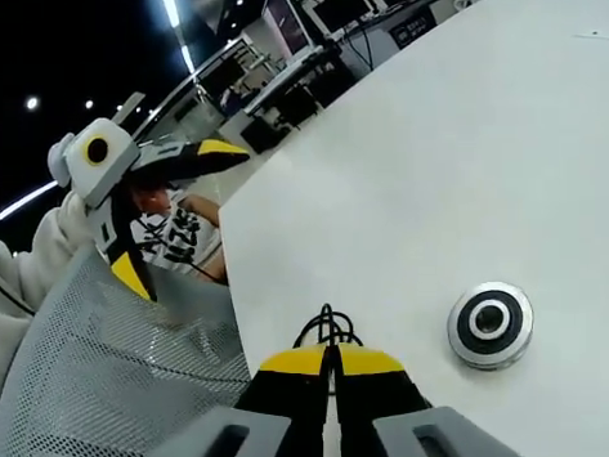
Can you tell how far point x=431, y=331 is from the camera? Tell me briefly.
The depth is 12.8cm.

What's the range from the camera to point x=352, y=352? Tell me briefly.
9.2cm.

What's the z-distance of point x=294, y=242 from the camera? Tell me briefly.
I'd say 27.7cm.

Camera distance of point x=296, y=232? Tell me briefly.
That's 28.7cm.

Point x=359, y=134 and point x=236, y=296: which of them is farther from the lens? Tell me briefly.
Point x=359, y=134 is the more distant one.

